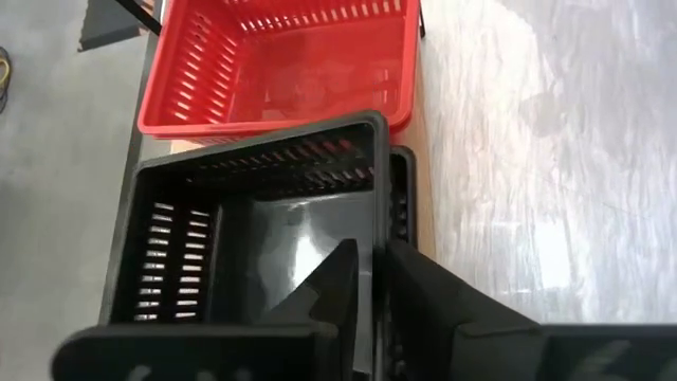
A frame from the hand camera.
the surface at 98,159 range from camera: 153.7 cm
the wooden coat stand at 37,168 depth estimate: Not found
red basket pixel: 281,58
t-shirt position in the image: Not visible
